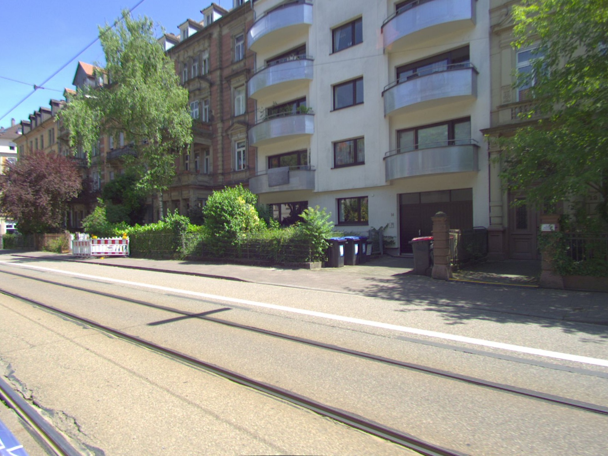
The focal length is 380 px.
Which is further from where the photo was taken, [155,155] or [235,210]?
[155,155]

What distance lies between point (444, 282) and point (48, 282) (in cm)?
1257

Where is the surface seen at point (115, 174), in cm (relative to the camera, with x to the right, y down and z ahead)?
(-1799, -497, 3532)

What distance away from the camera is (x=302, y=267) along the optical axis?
13.7 meters

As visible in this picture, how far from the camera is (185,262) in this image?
18.2m

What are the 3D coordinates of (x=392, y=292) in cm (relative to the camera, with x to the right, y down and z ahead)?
(223, 157, 971)

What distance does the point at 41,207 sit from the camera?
3014cm

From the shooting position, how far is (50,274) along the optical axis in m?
15.3

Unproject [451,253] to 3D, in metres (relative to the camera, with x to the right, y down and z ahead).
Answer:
(4.01, 0.68, 10.61)

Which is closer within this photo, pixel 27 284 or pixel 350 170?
pixel 27 284

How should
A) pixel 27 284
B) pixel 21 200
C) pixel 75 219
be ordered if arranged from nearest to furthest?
pixel 27 284, pixel 21 200, pixel 75 219

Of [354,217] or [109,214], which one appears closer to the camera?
[354,217]

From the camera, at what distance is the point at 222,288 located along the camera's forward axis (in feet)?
36.0

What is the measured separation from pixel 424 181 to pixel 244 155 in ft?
39.0

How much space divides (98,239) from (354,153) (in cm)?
1731

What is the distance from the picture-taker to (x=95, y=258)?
21.2 meters

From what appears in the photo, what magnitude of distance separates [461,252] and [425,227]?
457cm

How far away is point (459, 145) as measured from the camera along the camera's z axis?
16.2 m

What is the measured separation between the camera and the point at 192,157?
24.8 metres

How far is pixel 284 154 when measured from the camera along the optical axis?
2183 cm

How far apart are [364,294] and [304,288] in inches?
75.0

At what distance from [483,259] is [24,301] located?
46.4 ft

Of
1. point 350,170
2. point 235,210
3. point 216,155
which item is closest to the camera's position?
point 235,210
